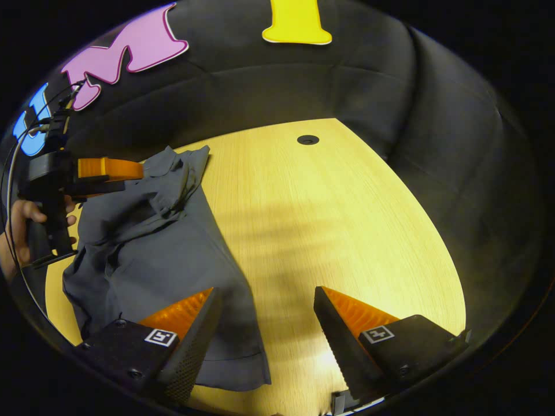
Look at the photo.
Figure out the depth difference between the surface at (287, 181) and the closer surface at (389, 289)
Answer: about 156 millimeters
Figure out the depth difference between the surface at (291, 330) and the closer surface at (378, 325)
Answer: about 98 millimeters
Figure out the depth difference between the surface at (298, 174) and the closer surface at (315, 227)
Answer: about 85 millimeters
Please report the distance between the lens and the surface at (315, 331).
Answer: about 166 millimeters
